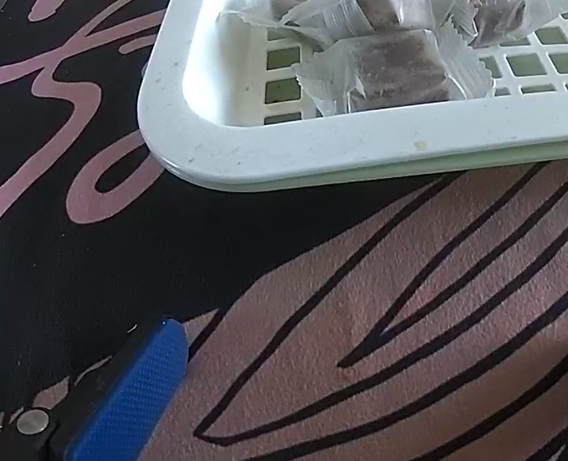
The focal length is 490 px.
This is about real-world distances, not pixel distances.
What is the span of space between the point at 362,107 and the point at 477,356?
0.068 metres

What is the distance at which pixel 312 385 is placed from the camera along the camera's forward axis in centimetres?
11.2

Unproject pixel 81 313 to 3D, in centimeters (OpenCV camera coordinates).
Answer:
(-6.0, 2.5, 13.2)

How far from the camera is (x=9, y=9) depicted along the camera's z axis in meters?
0.243

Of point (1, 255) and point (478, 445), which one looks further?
point (1, 255)

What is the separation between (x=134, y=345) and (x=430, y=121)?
0.268ft

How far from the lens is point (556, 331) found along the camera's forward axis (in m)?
0.105

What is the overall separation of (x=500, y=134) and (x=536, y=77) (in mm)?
59

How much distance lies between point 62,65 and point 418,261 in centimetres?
17.5

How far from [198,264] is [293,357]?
0.123ft

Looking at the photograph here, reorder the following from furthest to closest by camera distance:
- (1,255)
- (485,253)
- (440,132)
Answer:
(1,255)
(485,253)
(440,132)

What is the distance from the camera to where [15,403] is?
4.75 inches

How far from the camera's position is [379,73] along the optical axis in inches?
4.71

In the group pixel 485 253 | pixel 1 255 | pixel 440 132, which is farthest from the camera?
pixel 1 255

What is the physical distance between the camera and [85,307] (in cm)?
13.3

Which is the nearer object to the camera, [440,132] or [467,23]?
[440,132]

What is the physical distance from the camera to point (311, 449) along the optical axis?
0.104 m

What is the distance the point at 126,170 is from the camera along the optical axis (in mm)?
156

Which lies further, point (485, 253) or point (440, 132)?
point (485, 253)

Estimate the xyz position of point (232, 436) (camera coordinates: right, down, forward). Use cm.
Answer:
(-1.4, 4.9, 10.9)

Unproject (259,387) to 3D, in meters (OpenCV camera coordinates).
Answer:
(-0.007, 0.038, 0.114)

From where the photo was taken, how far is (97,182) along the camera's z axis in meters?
0.156

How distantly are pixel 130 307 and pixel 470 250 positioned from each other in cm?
9.4
